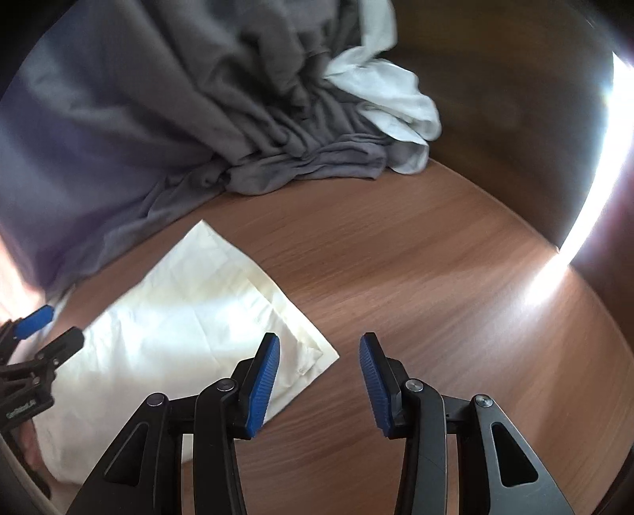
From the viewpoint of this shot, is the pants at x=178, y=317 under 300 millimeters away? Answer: yes
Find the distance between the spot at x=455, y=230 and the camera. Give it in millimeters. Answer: about 225 millimeters
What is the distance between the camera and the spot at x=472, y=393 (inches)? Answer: about 5.2 inches
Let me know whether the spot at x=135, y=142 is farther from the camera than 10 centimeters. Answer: yes
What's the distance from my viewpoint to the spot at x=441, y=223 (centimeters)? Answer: about 23.5 centimeters
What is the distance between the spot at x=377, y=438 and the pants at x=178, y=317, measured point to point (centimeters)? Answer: about 20.8 centimeters
